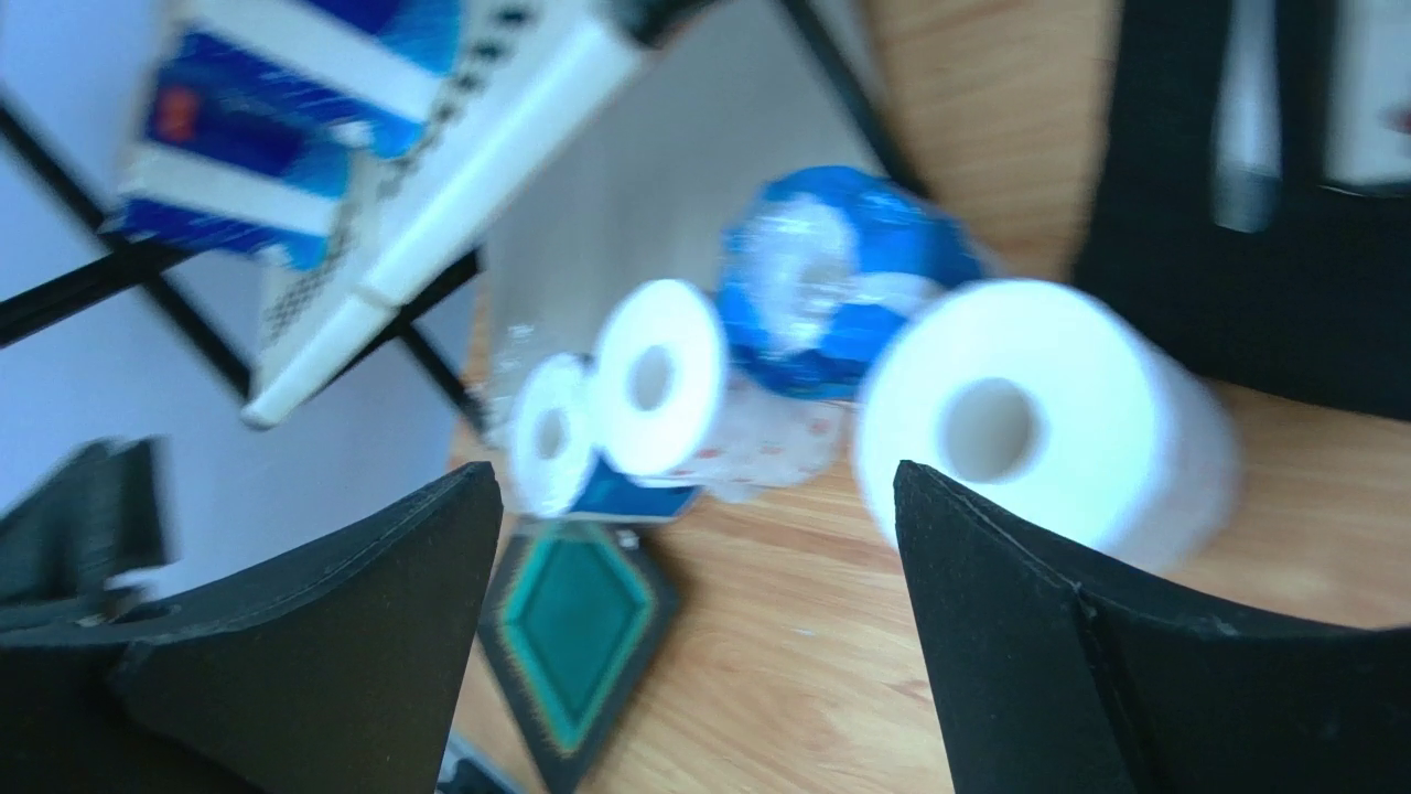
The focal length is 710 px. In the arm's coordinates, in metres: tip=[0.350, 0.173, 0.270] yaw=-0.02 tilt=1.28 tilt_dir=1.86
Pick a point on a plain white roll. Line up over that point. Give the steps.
Plain white roll: pixel (1077, 447)
Going straight down, the gripper lands at: (1095, 535)
Gap right in the picture ≈ 0.033 m, ignoring height (the point only appears left of the landing spot because of the viewpoint)
Gap up in the picture ≈ 0.021 m
Picture right, in the arm's axes = (cos(yaw), sin(yaw)) = (cos(-0.02), sin(-0.02)) = (1.000, -0.020)
Picture up, in the arm's axes = (-sin(yaw), cos(yaw)) = (0.020, 1.000)
Move = gap right × picture right + gap up × picture up = 0.033 × (1.000, -0.020) + 0.021 × (0.020, 1.000) = (0.033, 0.020) m
Target = tip + move = (0.350, 0.173) + (0.033, 0.020) = (0.383, 0.193) m
Length of the move = √(0.033² + 0.020²) = 0.039 m
Lined up before moving (within 0.02 m)? 0.039 ≥ 0.02, so no
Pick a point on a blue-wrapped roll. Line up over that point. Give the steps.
Blue-wrapped roll: pixel (828, 290)
Going straight down, the gripper lands at: (1095, 535)
Gap right in the picture ≈ -0.054 m
Gap up in the picture ≈ 0.099 m
Picture right, in the arm's axes = (cos(yaw), sin(yaw)) = (cos(-0.02), sin(-0.02)) = (1.000, -0.020)
Picture up, in the arm's axes = (-sin(yaw), cos(yaw)) = (0.020, 1.000)
Move = gap right × picture right + gap up × picture up = -0.054 × (1.000, -0.020) + 0.099 × (0.020, 1.000) = (-0.052, 0.100) m
Target = tip + move = (0.350, 0.173) + (-0.052, 0.100) = (0.298, 0.273) m
Length of the move = √((-0.052)² + 0.100²) = 0.113 m
Lined up before moving (within 0.02 m)? 0.113 ≥ 0.02, so no
